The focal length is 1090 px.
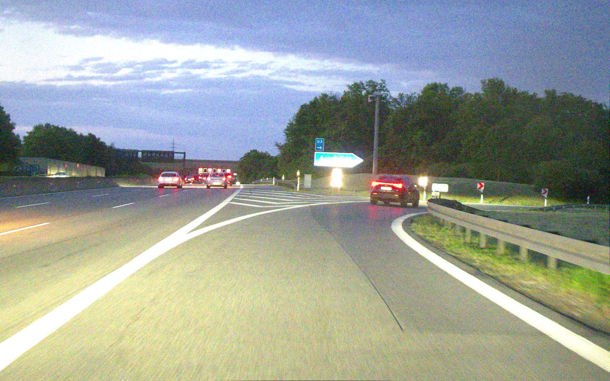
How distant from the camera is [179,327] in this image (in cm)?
1014

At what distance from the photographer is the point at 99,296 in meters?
12.5

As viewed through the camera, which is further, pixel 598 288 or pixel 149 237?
pixel 149 237

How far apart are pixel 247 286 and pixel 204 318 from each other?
275 cm

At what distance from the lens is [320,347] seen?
9.08 meters

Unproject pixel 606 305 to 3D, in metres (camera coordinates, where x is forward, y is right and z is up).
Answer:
(12.40, 3.45, -1.34)

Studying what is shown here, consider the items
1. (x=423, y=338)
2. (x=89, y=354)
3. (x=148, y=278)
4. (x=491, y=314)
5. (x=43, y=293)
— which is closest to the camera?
(x=89, y=354)

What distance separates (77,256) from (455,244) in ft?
28.7

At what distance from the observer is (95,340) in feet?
31.1

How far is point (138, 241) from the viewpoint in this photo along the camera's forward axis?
855 inches

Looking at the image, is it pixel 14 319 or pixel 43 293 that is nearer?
pixel 14 319

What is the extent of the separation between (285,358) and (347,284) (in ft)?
17.7

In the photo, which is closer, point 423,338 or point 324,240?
point 423,338

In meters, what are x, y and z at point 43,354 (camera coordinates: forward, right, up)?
(8.63, -2.05, -1.32)

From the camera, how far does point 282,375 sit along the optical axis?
788 centimetres

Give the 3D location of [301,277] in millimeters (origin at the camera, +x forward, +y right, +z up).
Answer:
(14874, -19, -1228)

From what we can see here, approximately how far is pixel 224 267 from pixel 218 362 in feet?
25.8

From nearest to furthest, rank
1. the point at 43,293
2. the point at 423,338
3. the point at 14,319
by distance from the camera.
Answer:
the point at 423,338, the point at 14,319, the point at 43,293

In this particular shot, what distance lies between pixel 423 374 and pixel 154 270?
8.08m

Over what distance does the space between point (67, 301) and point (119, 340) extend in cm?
274

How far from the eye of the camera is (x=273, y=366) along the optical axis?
825cm

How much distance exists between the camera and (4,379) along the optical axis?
301 inches

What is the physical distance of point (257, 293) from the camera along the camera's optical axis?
12986mm
